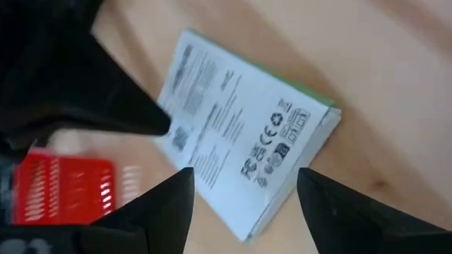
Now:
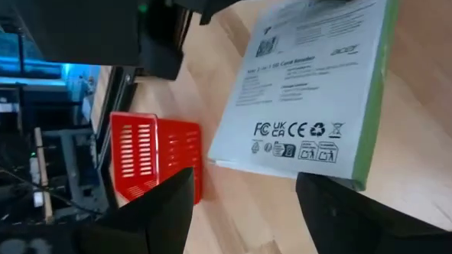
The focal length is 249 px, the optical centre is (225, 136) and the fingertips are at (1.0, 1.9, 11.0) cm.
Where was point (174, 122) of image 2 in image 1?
[88, 160]
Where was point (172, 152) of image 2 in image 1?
[79, 192]
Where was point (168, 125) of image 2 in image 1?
[80, 163]
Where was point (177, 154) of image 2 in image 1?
[86, 194]
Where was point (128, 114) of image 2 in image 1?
[43, 151]
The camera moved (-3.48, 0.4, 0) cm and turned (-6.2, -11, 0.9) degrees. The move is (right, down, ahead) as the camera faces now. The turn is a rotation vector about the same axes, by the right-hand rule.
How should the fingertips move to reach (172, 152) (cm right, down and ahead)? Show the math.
Same point in image 1: (79, 192)
Lens distortion: small
With the camera's turn undone = (79, 192) rotated by (6.2, 11, -0.9) degrees = (140, 162)
Disparity in x = 140 - 172 = -32 px
Pixels from centre = 140 - 225 = -85 px
Depth = (focal length · move right - pixels from centre · move ahead) / disparity = (249 · (-3.48) - (-85) · 0) / (-32) = (-866.52 - 0) / (-32) = -866.52 / (-32) = 27.1 cm
Right of the camera = (x - centre x) · depth / focal length = (172 - 225) · 27.1 / 249 = -5.8 cm
Down from the camera = (y - centre y) · depth / focal length = (152 - 136) · 27.1 / 249 = 1.7 cm
From the fingertips = (right, down, depth) - fingertips = (-5.8, 1.7, 27.1) - (1.0, 1.9, 11.0) = (-6.8, -0.2, 16.1) cm
Between the fingers? no
